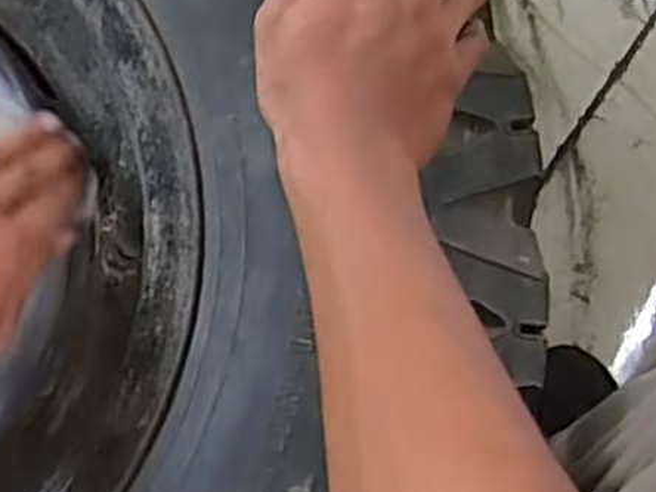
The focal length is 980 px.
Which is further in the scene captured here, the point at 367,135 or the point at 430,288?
the point at 367,135

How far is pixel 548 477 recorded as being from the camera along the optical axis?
0.911 ft

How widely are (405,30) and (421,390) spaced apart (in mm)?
184

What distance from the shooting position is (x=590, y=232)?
0.689 m

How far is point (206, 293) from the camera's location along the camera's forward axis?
465 mm

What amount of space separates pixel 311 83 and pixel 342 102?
1.8 centimetres

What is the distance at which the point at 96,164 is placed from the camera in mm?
517

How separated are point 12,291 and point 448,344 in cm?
21.6

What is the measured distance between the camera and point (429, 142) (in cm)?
43.6

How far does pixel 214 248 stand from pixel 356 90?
110 mm

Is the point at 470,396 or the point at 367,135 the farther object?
the point at 367,135

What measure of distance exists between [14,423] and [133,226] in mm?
117

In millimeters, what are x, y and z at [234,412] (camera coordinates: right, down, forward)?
(-43, 76, 447)

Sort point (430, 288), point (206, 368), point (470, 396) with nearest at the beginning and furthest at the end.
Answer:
point (470, 396) < point (430, 288) < point (206, 368)

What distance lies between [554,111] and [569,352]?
168mm

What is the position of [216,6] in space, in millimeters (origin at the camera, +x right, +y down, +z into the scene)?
(-53, -115, 464)

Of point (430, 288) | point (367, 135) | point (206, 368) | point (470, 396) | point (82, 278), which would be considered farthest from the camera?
point (82, 278)

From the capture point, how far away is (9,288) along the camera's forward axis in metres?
0.432

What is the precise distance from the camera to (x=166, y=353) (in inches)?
18.48

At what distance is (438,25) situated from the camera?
1.430 feet

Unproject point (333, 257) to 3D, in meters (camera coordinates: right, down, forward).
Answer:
(0.002, 0.004, 0.359)

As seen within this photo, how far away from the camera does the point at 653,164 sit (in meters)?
0.694

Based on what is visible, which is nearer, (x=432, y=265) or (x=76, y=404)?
(x=432, y=265)
